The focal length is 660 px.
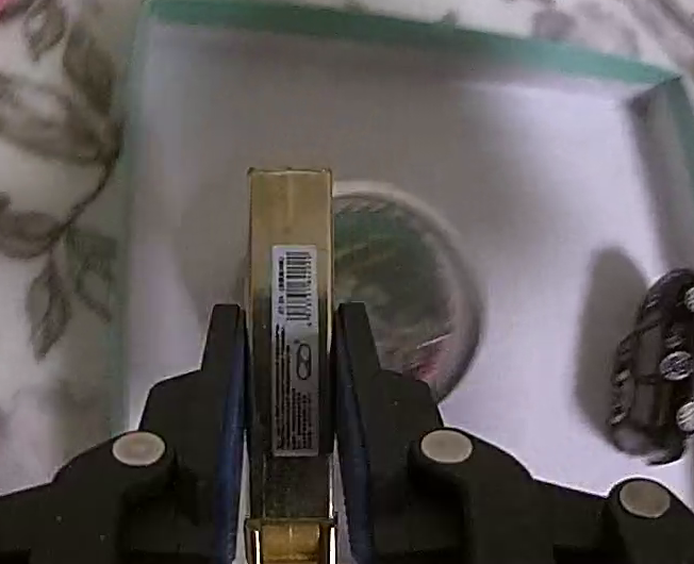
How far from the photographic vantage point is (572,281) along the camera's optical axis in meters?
0.24

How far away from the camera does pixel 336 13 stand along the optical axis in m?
0.21

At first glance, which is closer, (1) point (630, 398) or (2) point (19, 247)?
(2) point (19, 247)

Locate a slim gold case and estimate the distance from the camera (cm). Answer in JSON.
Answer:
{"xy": [290, 258], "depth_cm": 11.5}

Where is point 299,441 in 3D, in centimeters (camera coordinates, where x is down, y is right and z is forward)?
(2.8, -0.8, 11.1)

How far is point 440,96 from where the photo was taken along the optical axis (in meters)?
0.24

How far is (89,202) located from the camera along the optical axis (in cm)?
19.3

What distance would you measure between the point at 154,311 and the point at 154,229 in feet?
0.09

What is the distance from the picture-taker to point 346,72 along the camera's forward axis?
23.0 cm

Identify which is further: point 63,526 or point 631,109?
point 631,109

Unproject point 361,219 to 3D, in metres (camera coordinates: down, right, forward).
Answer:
(-0.017, 0.004, 0.184)

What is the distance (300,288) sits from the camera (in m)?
0.11

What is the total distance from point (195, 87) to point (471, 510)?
177 millimetres

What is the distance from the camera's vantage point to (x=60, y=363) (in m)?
0.18

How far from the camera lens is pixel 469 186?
0.24 meters

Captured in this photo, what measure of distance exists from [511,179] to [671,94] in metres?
0.10

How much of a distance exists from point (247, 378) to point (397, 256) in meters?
0.09

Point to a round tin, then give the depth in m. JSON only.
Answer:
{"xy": [417, 279], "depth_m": 0.191}

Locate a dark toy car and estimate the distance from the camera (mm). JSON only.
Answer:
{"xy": [657, 364], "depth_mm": 213}
